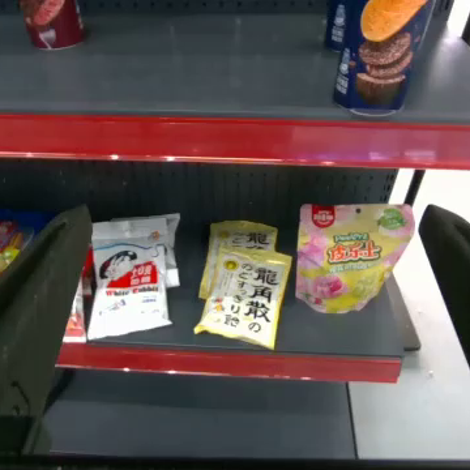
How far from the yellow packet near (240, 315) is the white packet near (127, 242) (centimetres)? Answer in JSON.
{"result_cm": 24.5}
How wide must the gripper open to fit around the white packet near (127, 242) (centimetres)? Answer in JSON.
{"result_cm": 11.5}
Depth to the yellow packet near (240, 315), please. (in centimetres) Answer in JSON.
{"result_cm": 70.3}
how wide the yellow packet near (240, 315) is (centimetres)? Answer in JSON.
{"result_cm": 11.9}
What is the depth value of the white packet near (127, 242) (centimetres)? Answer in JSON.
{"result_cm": 77.7}
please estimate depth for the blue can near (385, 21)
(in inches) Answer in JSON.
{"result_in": 12.7}
